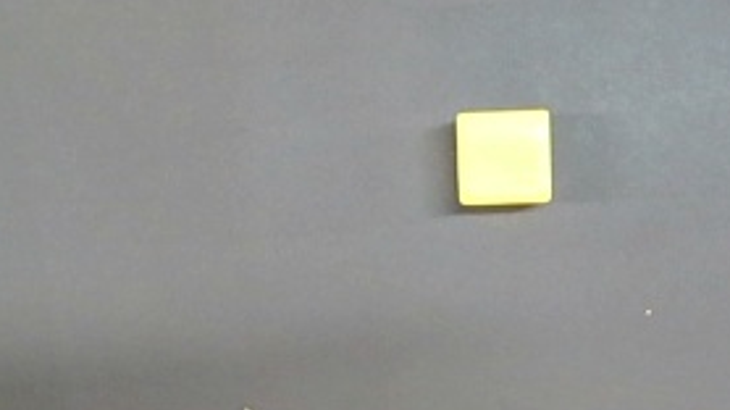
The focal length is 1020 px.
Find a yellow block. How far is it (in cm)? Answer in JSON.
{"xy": [500, 143], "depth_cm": 54.5}
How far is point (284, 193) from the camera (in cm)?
59.5
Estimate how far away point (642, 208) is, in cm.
59.0
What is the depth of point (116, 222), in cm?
59.9
